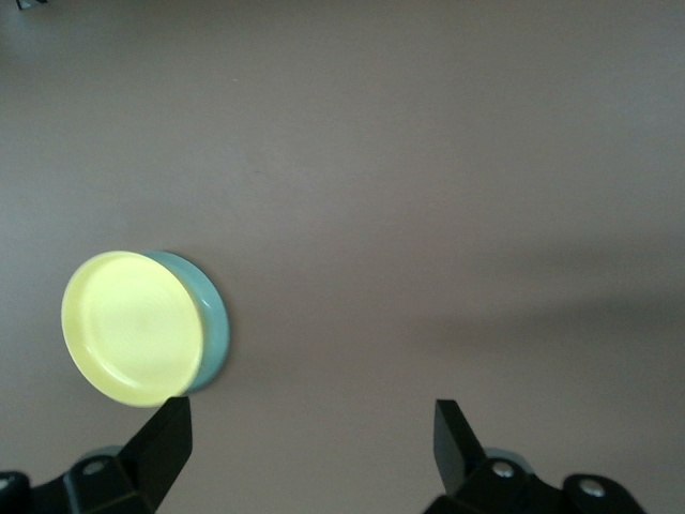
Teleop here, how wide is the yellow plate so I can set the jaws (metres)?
About 0.190 m.
